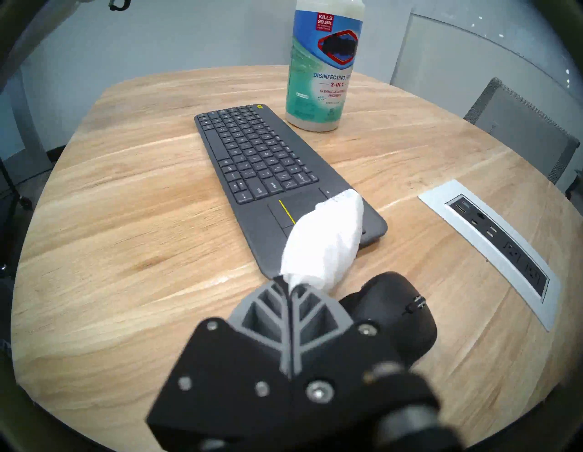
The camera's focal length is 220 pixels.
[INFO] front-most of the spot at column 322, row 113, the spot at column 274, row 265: The spot at column 274, row 265.
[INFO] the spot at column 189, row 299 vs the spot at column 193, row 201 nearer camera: The spot at column 189, row 299.
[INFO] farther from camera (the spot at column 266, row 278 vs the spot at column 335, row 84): The spot at column 335, row 84.
